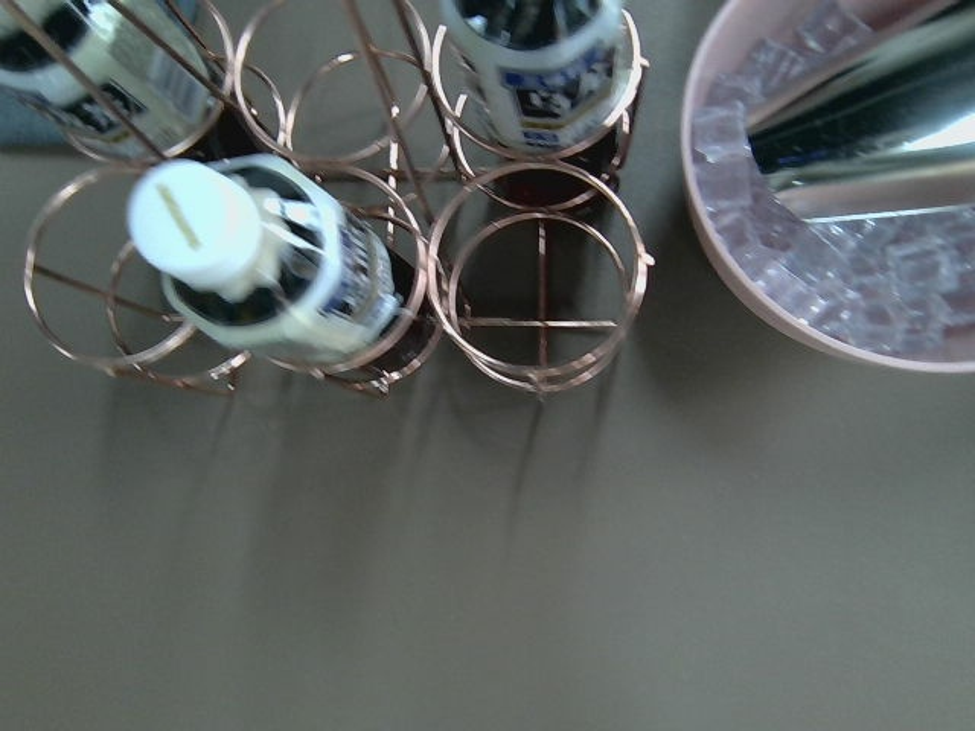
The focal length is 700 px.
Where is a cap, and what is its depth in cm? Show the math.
Pixel: (194, 221)
Opposite edges: (169, 273), (223, 176)
Size in the image = √((223 - 169)² + (273 - 176)²) = 111 px
True size ≈ 3.0 cm
Depth = focal length × true size / size in the image = 700 × 3.0 / 111 = 18.9 cm
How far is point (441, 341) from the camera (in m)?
0.401
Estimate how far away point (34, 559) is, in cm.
40.4
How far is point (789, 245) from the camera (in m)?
0.329
